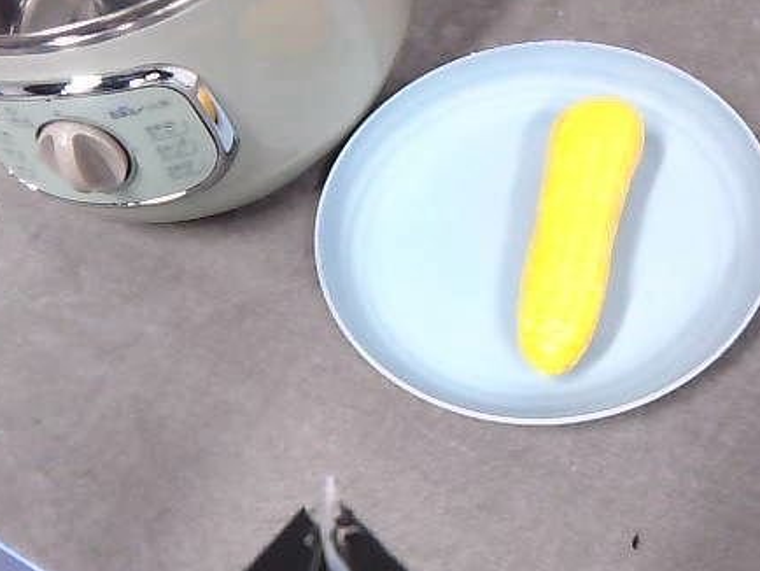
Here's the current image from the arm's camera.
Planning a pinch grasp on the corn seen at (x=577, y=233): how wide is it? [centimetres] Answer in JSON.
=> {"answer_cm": 3}
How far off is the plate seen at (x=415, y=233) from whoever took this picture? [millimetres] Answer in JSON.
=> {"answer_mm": 387}
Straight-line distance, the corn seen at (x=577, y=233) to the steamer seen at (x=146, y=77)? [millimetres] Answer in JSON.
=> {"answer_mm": 188}
